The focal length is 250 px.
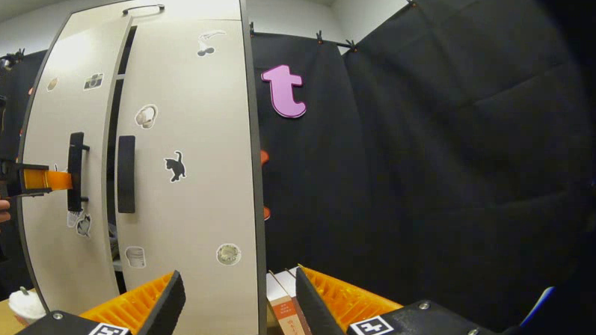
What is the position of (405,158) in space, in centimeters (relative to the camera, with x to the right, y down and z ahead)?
(44.3, -3.4, 90.5)

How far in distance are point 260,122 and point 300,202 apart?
390 mm

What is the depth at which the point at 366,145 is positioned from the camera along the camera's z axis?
3.514 feet

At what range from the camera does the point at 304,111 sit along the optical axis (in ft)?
3.313

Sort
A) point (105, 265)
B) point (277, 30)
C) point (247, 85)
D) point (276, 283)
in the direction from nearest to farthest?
point (105, 265) < point (247, 85) < point (276, 283) < point (277, 30)

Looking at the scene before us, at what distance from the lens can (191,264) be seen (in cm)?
36.1

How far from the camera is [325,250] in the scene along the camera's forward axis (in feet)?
3.026

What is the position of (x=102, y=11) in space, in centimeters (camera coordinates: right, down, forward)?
(-48.2, -48.9, 34.1)

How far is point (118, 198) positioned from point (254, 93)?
13.11 inches

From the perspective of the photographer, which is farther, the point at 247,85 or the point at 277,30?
the point at 277,30

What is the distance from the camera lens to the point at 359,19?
163.7 centimetres

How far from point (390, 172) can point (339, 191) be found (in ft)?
0.778

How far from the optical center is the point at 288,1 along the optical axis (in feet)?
5.807

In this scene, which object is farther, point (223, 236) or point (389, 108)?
point (389, 108)

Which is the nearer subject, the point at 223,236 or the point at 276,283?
the point at 223,236

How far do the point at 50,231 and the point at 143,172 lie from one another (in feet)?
0.788

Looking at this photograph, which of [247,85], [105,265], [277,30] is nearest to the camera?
[105,265]

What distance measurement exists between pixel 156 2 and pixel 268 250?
998 mm

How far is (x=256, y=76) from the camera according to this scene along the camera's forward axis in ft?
3.134

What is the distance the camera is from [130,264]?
1.040ft

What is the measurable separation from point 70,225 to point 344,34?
2323 mm

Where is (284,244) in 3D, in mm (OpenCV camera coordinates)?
(-39, 332, 877)

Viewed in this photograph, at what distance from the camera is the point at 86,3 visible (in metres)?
0.923
